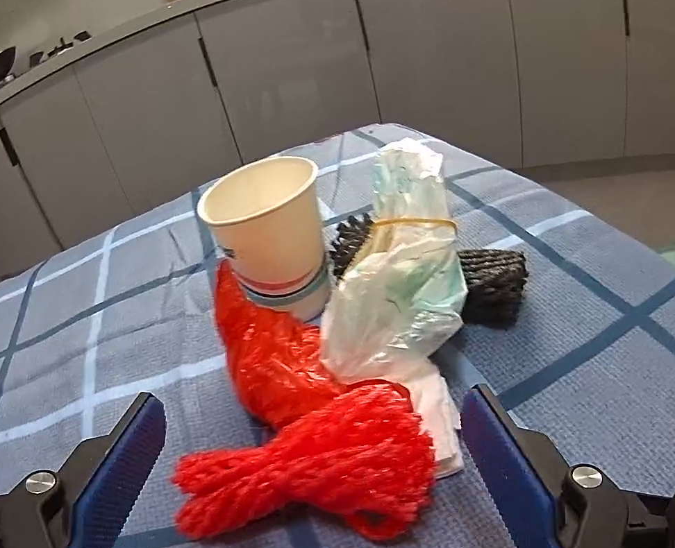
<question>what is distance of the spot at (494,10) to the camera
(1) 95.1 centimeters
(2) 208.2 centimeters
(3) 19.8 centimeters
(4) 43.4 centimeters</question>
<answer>(1)</answer>
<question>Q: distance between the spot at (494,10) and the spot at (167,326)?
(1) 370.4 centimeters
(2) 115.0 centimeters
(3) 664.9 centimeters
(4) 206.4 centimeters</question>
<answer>(2)</answer>
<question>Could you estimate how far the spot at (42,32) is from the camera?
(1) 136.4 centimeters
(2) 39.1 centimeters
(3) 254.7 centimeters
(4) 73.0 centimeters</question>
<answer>(1)</answer>
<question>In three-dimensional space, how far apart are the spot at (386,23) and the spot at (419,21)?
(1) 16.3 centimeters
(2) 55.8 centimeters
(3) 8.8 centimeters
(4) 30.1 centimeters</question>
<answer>(3)</answer>
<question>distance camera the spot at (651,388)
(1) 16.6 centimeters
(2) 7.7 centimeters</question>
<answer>(1)</answer>
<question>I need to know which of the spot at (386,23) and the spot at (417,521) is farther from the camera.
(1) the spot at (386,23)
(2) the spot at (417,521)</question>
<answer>(1)</answer>
